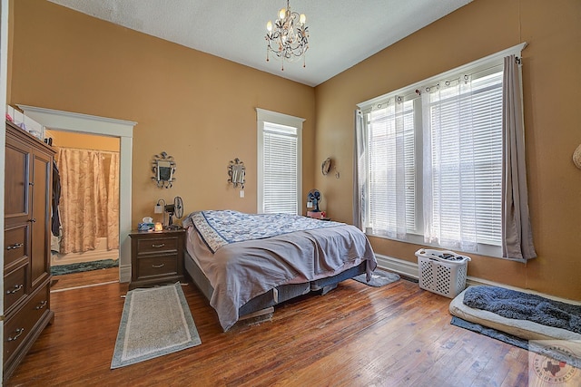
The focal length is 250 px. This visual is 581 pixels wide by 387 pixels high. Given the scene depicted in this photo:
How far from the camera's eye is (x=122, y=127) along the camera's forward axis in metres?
3.39

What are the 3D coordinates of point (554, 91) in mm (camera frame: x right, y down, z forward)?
(2617, -1018, 2439)

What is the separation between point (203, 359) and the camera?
71.2 inches

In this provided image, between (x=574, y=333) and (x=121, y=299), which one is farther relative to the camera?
(x=121, y=299)

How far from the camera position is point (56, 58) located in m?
3.03

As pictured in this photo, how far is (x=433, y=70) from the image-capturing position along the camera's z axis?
11.0 ft

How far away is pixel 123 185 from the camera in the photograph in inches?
134

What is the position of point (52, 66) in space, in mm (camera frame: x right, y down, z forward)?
(-2919, -1557, 3012)

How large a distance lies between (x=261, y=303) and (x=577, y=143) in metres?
3.31

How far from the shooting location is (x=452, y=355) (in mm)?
1849

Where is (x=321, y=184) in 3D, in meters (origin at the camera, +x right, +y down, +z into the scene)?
(0.66, -0.19, 5.19)

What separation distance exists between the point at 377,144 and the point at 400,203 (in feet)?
3.45

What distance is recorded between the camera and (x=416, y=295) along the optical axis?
2939 mm

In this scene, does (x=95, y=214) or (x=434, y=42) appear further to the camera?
(x=95, y=214)

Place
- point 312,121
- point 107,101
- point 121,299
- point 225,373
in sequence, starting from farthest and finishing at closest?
point 312,121, point 107,101, point 121,299, point 225,373

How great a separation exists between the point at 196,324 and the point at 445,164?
3.40 m

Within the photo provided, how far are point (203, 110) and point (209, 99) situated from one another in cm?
22

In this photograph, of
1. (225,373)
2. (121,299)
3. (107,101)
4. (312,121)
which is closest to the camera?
(225,373)

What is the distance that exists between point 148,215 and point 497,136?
4570mm

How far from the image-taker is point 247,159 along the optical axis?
445cm

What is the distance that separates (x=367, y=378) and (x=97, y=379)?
177 centimetres

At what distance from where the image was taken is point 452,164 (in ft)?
10.2

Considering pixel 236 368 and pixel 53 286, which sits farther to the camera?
pixel 53 286
